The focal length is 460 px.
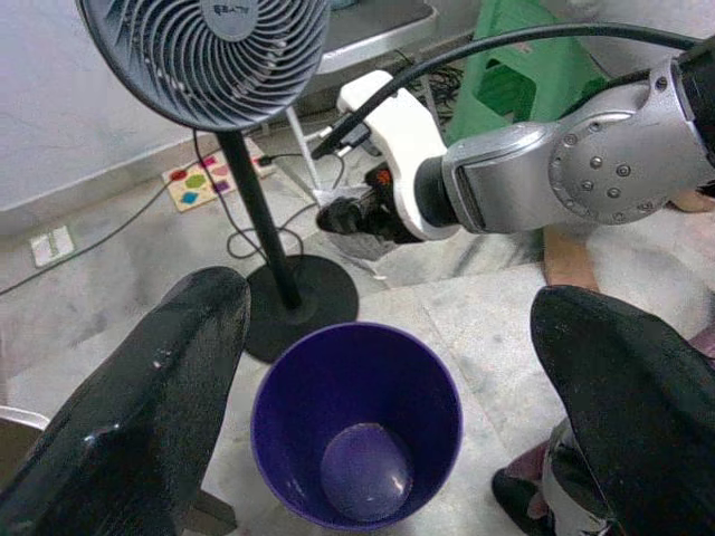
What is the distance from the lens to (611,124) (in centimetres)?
19.2

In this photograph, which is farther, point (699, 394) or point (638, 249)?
point (638, 249)

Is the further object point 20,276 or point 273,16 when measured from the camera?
point 20,276

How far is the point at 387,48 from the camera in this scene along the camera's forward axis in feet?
3.251

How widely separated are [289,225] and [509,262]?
21.20 inches

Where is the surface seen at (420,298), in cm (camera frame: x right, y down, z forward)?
(13.4, 6.6, 99.6)

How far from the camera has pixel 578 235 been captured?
37.95 inches

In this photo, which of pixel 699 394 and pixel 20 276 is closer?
pixel 699 394

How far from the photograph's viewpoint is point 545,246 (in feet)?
3.349

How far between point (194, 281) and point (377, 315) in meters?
0.898

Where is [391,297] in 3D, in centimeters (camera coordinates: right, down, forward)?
(7.1, 6.3, 100.1)

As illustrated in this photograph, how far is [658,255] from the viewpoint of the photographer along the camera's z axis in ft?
3.392

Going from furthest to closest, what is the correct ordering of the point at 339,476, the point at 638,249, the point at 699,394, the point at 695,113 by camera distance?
the point at 638,249 → the point at 339,476 → the point at 695,113 → the point at 699,394

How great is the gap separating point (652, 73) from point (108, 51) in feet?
1.440

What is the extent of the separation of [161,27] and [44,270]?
91.6 centimetres

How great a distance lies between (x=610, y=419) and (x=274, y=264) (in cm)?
81.8

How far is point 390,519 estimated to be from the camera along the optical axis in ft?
1.689

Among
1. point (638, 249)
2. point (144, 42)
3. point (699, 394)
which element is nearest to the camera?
point (699, 394)

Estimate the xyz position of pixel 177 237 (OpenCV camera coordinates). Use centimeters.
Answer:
(-46.0, -8.0, 114.8)

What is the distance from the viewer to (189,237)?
1.145 metres

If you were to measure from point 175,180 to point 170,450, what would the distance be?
52.70 inches

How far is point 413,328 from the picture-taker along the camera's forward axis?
3.131ft

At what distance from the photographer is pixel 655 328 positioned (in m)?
0.074
